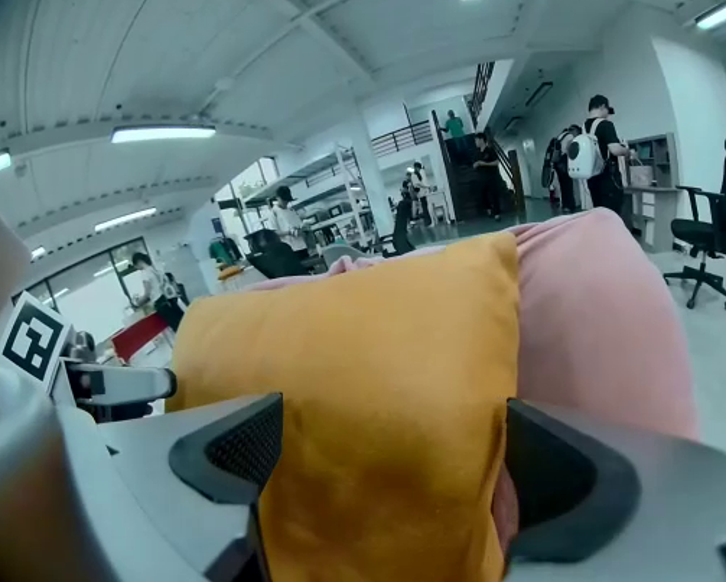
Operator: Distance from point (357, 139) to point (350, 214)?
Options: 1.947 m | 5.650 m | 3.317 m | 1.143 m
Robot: 1.143 m
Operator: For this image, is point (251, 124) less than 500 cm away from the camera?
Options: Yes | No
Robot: Yes
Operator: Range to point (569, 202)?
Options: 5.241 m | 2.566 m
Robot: 2.566 m
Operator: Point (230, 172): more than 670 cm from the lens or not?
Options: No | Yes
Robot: No
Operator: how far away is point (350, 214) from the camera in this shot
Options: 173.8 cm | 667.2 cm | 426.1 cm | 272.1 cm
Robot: 272.1 cm
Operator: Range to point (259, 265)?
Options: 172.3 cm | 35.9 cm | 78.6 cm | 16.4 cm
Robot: 172.3 cm
